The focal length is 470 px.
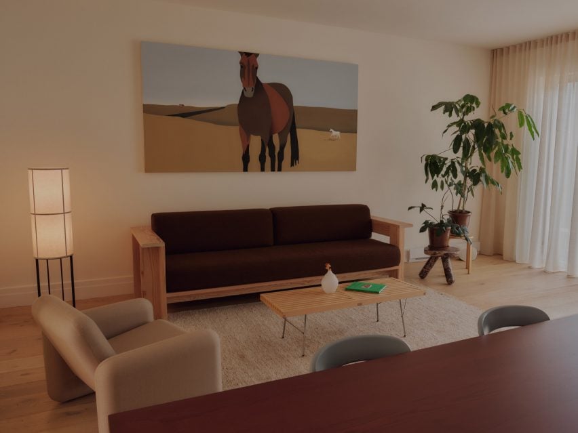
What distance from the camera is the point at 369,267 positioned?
14.6 feet

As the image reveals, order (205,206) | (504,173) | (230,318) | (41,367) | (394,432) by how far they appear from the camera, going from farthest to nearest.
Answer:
(504,173), (205,206), (230,318), (41,367), (394,432)

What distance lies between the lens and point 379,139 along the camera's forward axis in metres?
5.43

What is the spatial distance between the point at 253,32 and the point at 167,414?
4.17 meters

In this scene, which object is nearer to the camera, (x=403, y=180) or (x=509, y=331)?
(x=509, y=331)

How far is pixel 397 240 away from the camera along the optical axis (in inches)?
183

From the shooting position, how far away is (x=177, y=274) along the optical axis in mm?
3705

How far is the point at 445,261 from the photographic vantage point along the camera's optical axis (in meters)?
4.89

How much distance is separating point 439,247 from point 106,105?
3.54 metres

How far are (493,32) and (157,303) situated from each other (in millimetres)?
4489

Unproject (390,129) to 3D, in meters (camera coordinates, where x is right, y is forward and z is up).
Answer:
(1.18, 5.47, 1.01)

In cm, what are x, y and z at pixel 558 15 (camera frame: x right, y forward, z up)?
(259, 452, 193)

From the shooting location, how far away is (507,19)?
467 centimetres

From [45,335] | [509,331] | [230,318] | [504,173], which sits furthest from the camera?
[504,173]

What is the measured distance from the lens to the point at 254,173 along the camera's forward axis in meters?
4.80

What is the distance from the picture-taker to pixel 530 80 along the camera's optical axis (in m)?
5.54

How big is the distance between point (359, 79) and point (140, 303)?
11.8 ft

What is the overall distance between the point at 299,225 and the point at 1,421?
2989 mm

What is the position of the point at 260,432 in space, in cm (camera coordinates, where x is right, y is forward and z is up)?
(-6, 105, -48)

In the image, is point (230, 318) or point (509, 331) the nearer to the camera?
point (509, 331)

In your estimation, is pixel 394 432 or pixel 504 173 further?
pixel 504 173

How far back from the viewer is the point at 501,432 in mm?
1057

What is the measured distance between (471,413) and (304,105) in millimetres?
4116
